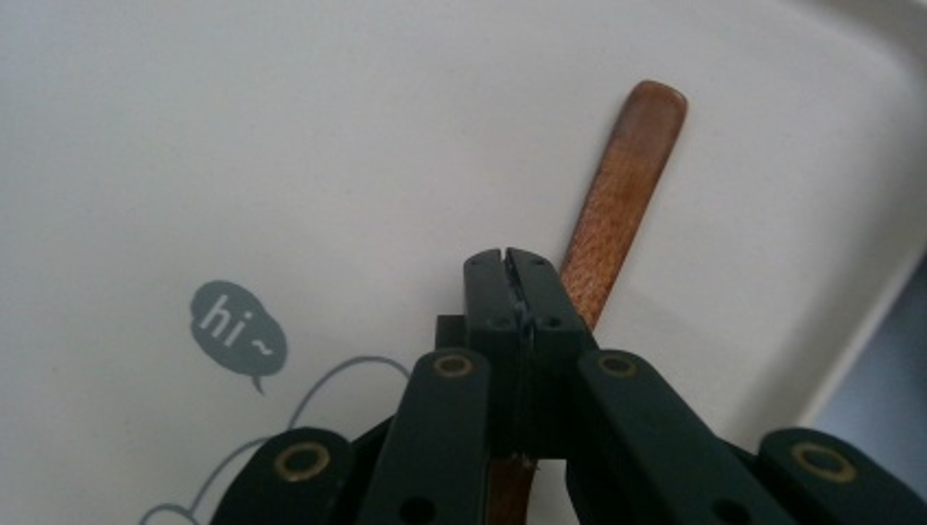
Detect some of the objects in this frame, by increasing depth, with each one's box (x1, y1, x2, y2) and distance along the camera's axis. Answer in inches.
wooden utensil: [488, 81, 687, 525]; 5.0 in
white tray: [0, 0, 927, 523]; 5.3 in

